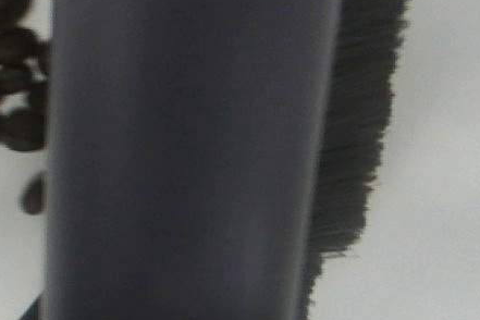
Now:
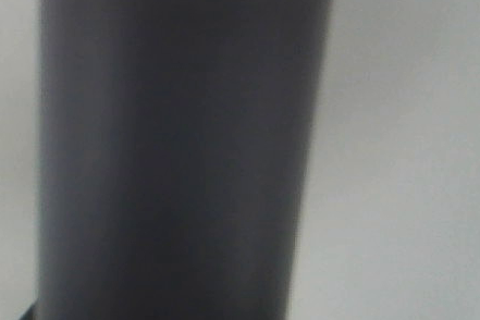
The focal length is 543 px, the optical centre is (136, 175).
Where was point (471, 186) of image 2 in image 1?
out of view
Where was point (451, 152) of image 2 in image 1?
out of view
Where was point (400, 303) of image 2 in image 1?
out of view
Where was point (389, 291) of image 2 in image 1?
out of view
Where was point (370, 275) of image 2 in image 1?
out of view
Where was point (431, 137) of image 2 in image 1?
out of view
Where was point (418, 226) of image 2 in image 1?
out of view
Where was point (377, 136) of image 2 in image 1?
out of view
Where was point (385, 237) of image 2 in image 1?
out of view
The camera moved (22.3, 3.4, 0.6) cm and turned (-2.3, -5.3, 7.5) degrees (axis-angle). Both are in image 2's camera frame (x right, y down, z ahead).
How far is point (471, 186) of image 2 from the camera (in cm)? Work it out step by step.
Same point in image 1: out of view, so can't triangulate
Estimated depth ≈ 17.0 cm
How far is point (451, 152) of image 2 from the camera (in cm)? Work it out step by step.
Same point in image 1: out of view, so can't triangulate
Estimated depth ≈ 16.5 cm
